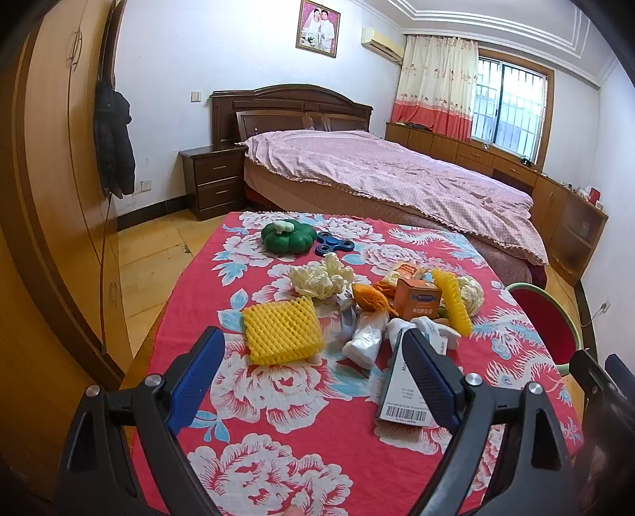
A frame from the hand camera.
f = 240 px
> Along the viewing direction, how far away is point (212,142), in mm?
Around 1739 millimetres
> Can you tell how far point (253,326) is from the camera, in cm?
Around 25.2 centimetres
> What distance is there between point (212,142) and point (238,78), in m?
Around 0.619 metres
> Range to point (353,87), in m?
Around 2.387 metres
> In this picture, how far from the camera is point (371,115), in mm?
Around 2845 millimetres
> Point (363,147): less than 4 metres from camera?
Yes
